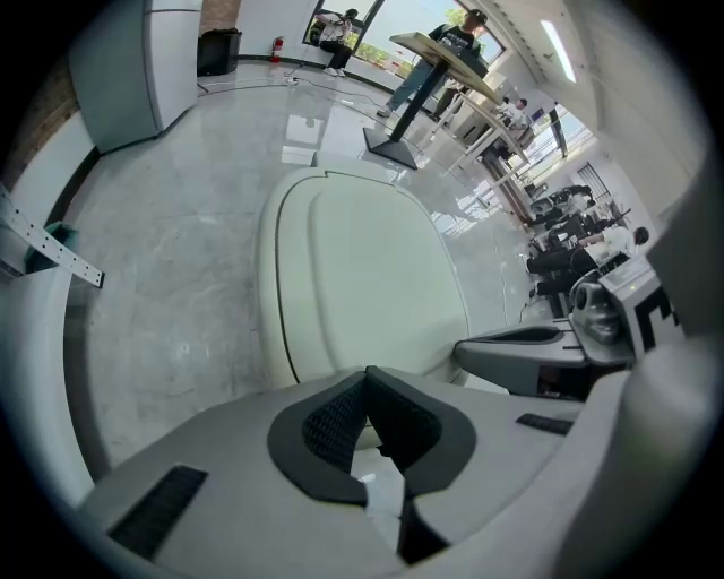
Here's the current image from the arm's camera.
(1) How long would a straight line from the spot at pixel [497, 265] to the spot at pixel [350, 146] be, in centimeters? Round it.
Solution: 132 cm
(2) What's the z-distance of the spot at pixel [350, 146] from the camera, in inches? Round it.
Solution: 34 in
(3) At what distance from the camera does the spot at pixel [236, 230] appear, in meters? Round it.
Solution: 0.48 m
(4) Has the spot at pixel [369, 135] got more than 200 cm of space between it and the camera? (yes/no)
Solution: No
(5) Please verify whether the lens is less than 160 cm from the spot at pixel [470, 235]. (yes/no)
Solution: Yes
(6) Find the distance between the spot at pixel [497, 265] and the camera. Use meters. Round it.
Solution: 1.13 m
